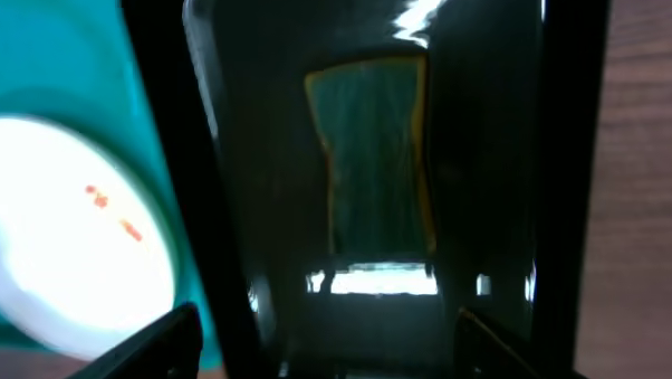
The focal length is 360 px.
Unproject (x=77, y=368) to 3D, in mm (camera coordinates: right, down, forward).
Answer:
(-243, 168, 330)

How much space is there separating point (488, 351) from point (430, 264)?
13.4 cm

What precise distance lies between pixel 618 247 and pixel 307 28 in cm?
19.3

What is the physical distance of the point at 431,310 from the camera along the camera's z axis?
0.716 ft

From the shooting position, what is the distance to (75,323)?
0.29 meters

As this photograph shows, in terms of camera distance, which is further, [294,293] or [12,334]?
[12,334]

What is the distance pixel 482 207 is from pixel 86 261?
0.929ft

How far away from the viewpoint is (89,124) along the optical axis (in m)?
0.23

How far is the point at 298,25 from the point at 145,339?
6.16 inches

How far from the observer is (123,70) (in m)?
0.21

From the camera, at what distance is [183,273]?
0.823 ft

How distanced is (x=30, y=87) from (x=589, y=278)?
1.173 feet

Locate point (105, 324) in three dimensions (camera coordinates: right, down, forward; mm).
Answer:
(-185, 109, 283)

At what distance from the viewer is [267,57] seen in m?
0.19

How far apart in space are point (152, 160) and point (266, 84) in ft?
0.32

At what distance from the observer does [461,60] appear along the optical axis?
16.9 cm

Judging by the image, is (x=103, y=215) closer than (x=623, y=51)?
No

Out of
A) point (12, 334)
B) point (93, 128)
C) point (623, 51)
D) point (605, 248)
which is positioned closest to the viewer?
point (623, 51)

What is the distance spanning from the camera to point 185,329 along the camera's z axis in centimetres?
8.5

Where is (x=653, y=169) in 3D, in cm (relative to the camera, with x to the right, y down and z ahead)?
(14.8, -0.9, 17.1)

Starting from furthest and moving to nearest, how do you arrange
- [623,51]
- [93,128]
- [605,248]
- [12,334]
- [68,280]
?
[12,334], [68,280], [93,128], [605,248], [623,51]

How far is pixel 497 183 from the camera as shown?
0.18 metres

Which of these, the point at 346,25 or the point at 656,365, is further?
the point at 656,365
